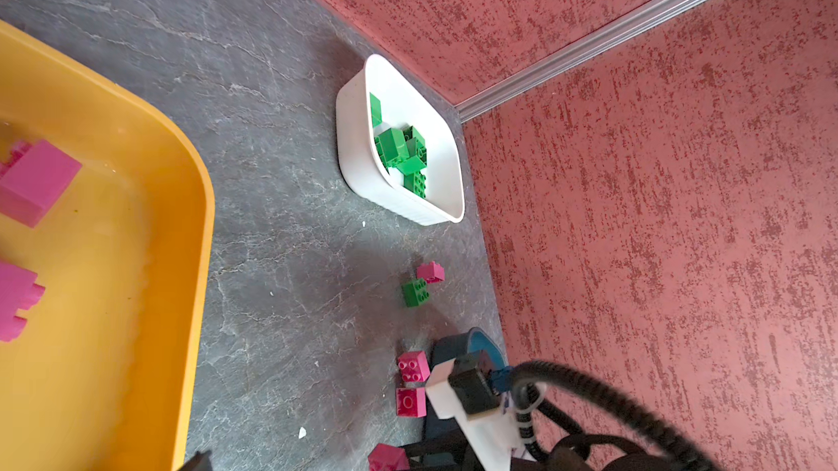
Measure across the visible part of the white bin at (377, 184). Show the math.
True span: about 25.1 cm
Opposite edges: (338, 92), (461, 219)
Span in the image = sqrt((461 - 338)^2 + (219 - 92)^2) = 177 px
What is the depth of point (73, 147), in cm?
20.7
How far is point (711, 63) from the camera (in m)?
0.618
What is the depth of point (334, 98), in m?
0.441
